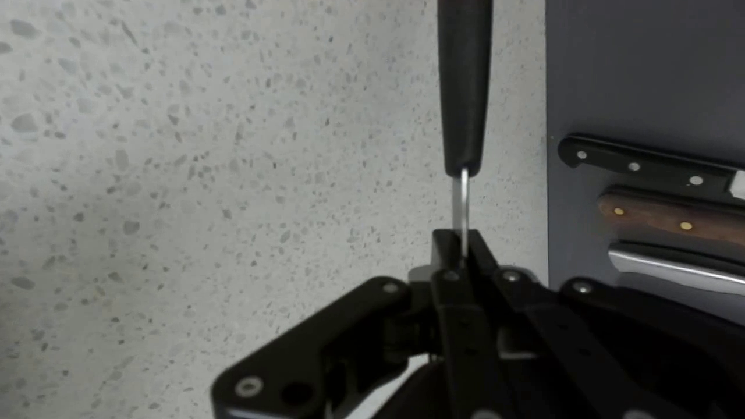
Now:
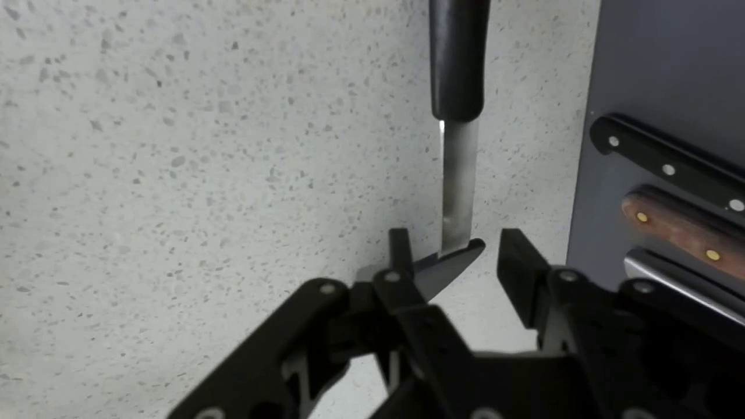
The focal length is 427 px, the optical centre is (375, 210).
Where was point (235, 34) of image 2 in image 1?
[327, 111]
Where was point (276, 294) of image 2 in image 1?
hidden
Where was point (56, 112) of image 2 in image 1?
[198, 206]
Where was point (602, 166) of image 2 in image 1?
[571, 179]
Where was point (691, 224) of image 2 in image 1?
[661, 206]
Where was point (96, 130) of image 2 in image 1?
[226, 218]
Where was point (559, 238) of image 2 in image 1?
[542, 250]
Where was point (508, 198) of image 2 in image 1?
[507, 222]
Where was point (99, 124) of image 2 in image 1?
[229, 212]
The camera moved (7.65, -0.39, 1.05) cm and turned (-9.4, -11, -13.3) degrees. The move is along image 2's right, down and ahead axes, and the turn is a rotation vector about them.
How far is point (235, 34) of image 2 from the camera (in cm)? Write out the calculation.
Match in image 1: (327, 111)
Lens distortion: small
Corrected for the turn = (327, 111) rotated by (9.4, 11, 13.3) degrees = (442, 34)
Shift in x = 442 - 235 = 207 px
Pixels from centre = 442 - 375 = 67 px
Depth = (focal length × move right - pixels from centre × move ahead) / shift = (427 × 7.65 - 67 × 1.05) / 207 = (3266.55 - 70.35) / 207 = 3196.2 / 207 = 15.4 cm
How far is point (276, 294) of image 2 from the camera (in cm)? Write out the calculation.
Match in image 1: hidden, so can't triangulate
Depth ≈ 23.8 cm
